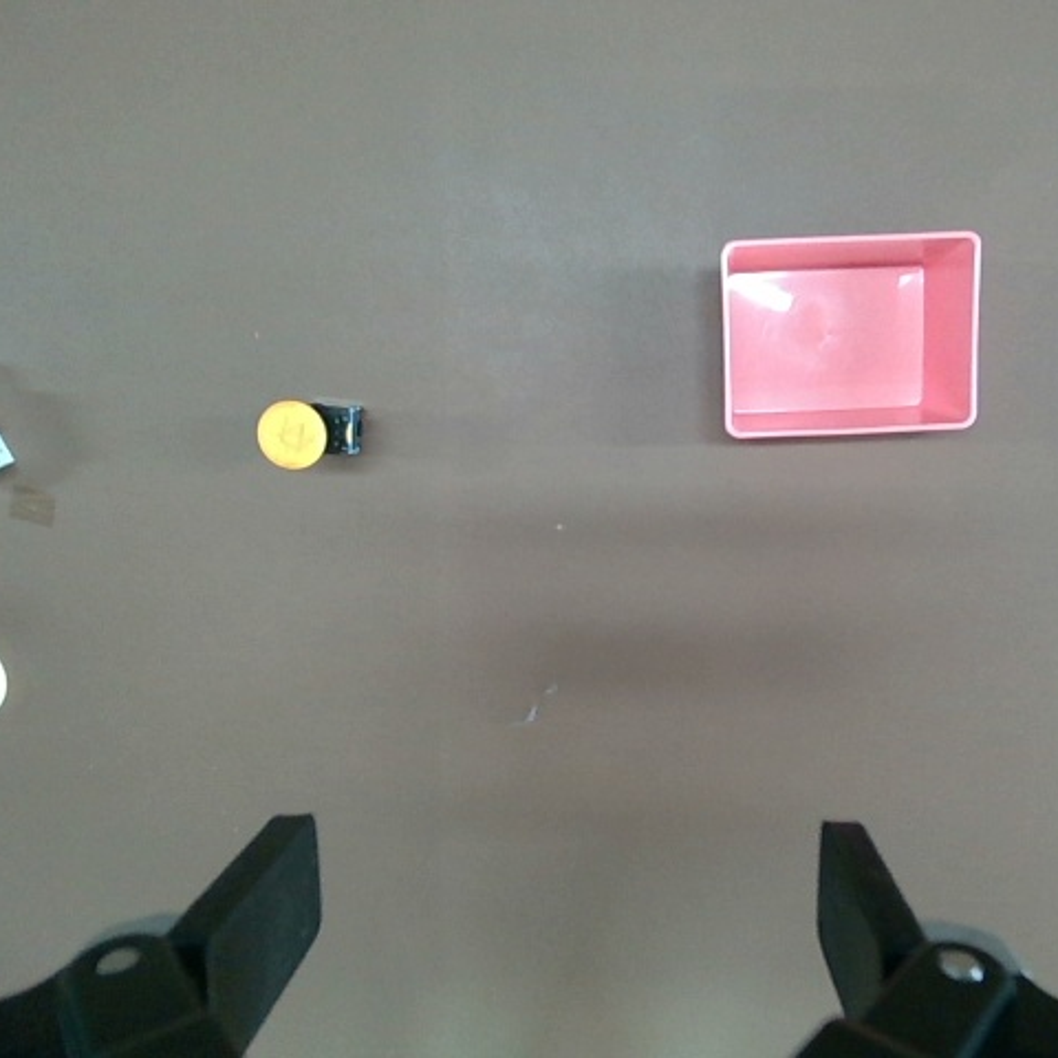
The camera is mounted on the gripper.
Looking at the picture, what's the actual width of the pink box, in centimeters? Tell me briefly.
About 15.1 cm across.
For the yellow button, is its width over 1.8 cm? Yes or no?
Yes.
